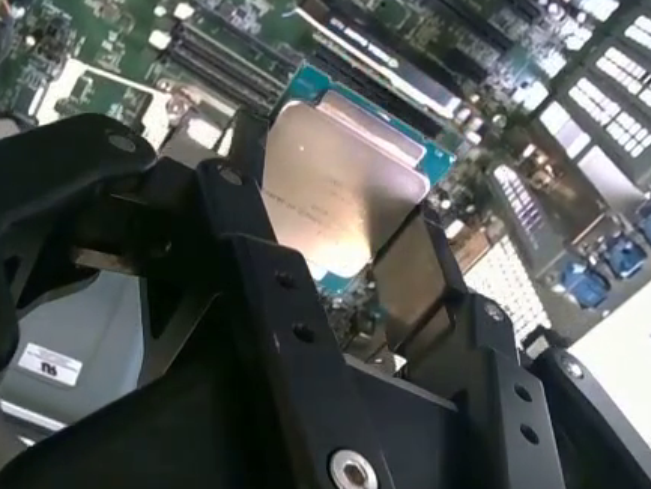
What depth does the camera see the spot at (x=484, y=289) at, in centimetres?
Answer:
34.8 cm
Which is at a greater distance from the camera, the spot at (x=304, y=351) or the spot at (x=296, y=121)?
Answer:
the spot at (x=296, y=121)
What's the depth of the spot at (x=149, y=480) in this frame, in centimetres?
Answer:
6.2 cm
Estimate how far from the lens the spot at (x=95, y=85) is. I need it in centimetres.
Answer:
33.9 cm
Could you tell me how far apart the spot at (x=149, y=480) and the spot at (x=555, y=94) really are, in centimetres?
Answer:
33.9 cm
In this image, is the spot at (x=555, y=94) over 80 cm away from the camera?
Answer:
no
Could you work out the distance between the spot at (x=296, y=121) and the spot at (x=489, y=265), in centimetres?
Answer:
24.7 cm
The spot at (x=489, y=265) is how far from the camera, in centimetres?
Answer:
35.4 cm
